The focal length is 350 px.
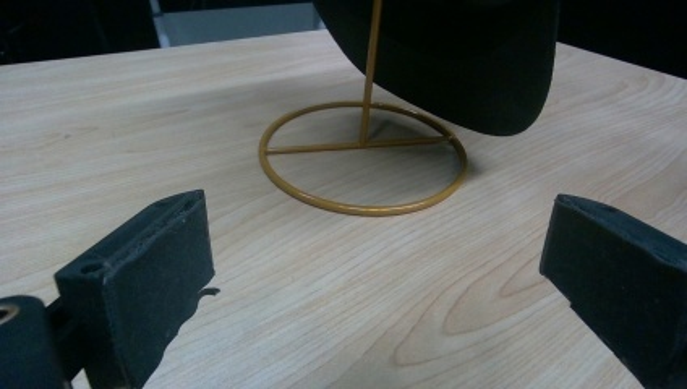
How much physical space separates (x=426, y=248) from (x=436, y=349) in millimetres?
60

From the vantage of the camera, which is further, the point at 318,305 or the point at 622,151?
the point at 622,151

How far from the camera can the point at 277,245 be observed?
0.646 feet

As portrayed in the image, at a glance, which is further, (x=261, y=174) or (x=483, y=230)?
(x=261, y=174)

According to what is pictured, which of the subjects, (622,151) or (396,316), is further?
(622,151)

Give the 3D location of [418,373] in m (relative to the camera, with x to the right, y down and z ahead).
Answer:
(0.031, 0.074, 0.144)

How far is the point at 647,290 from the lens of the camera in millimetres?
64

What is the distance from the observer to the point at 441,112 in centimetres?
25.3

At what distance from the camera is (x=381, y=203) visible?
0.228m

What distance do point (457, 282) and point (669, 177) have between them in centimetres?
21.8

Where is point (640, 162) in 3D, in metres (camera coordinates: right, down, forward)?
(0.241, -0.026, 0.283)

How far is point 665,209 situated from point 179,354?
0.305m

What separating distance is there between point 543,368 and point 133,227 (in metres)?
0.163

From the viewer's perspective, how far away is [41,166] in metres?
0.245

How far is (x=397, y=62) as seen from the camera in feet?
0.797

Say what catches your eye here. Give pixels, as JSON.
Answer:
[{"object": "round base ring", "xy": [362, 158]}]

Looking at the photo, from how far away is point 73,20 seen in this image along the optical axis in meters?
1.338

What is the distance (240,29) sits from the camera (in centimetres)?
165.3
